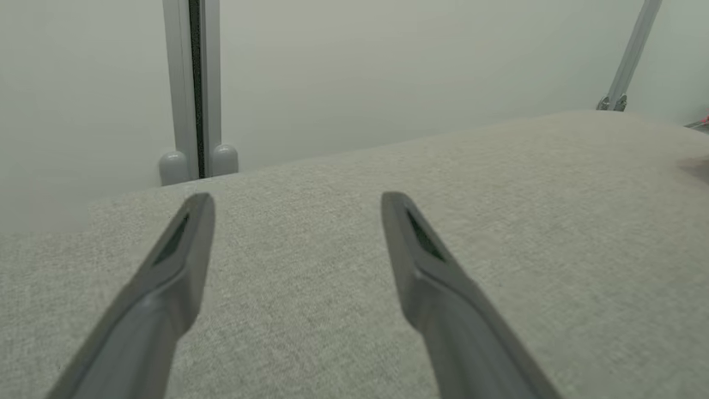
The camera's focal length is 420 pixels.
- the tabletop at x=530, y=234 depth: 0.243 metres
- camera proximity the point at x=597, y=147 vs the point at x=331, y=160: the point at x=331, y=160
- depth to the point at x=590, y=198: 0.295 metres
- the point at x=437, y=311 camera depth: 0.076 metres
